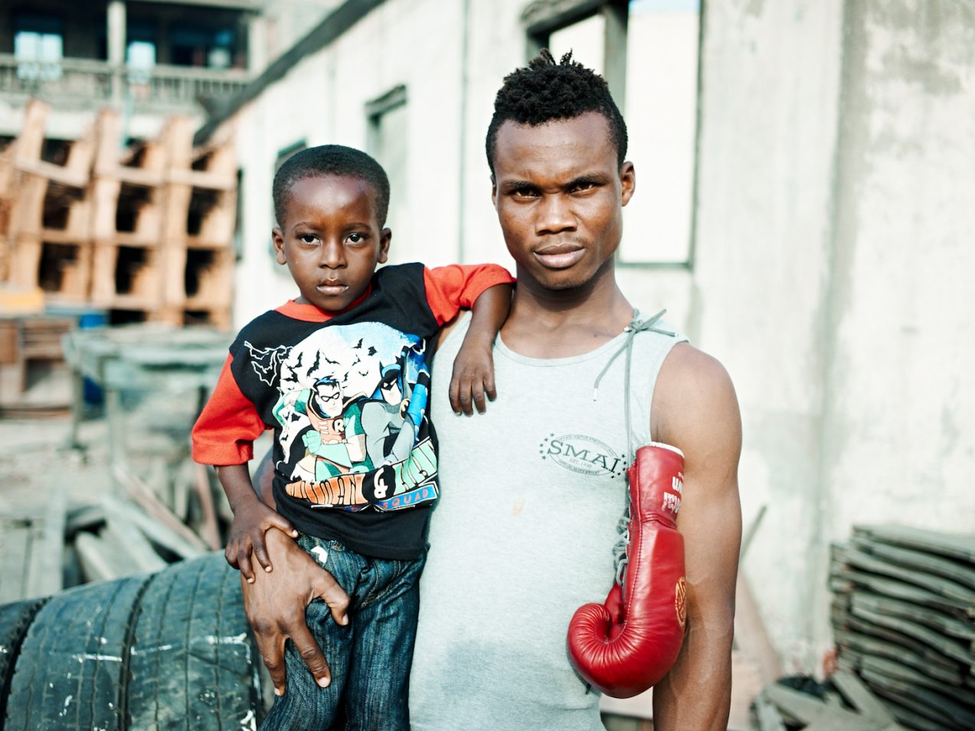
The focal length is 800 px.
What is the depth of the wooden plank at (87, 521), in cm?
534.4
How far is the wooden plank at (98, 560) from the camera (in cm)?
475.8
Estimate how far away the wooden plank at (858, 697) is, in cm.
362.9
